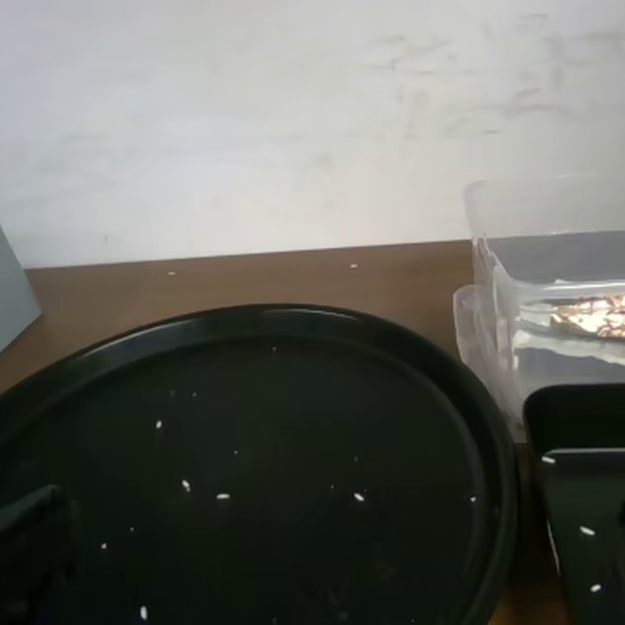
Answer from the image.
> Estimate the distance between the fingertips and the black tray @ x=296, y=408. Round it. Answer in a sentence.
The distance separating the black tray @ x=296, y=408 from the fingertips is 0.29 meters.
